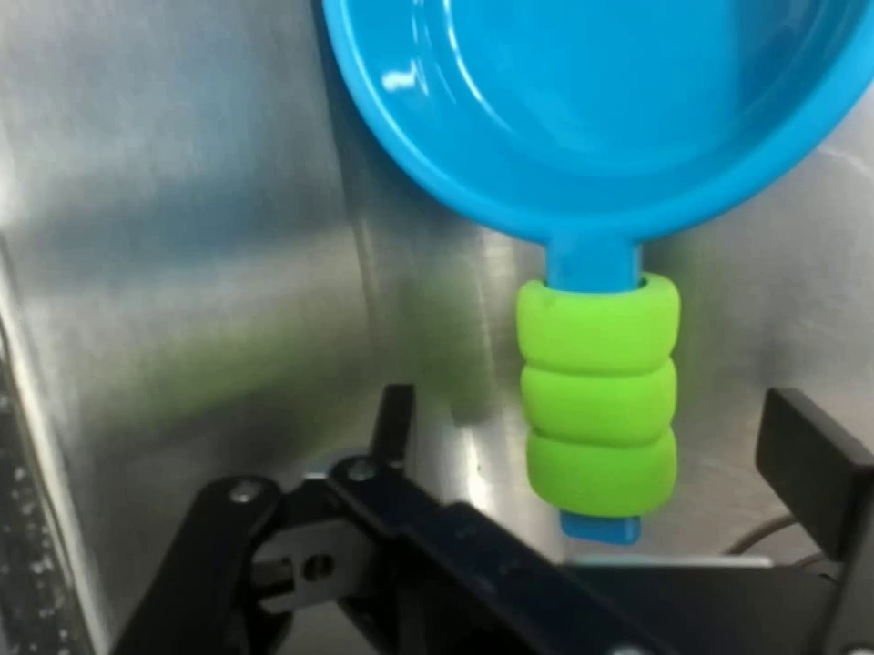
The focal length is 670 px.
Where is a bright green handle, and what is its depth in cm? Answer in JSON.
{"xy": [596, 337], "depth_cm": 14.2}
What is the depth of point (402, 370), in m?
0.204
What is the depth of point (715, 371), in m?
0.188
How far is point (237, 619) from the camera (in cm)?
8.5
